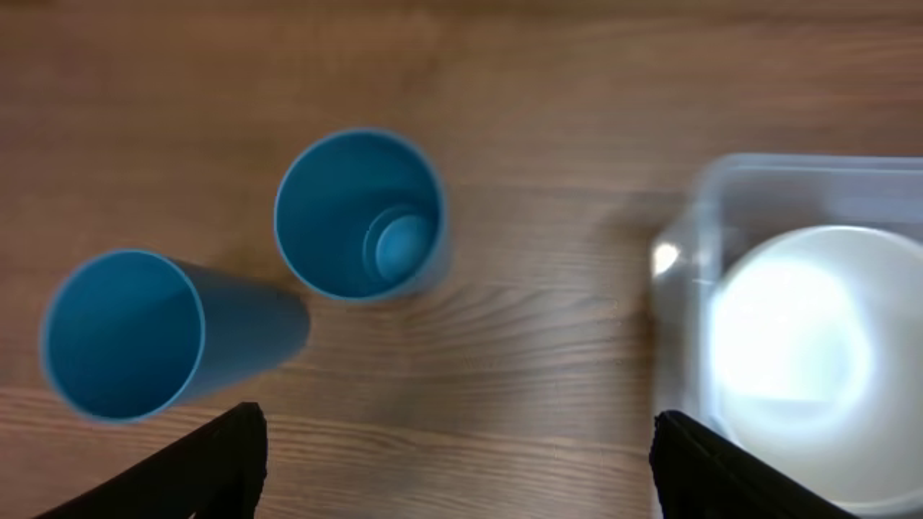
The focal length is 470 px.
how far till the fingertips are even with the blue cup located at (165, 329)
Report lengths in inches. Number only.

7.9

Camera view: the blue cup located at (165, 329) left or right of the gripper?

left

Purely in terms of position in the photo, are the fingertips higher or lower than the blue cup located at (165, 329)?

lower

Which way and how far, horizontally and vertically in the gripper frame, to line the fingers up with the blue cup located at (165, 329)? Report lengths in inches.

left: 8.3, down: 4.5

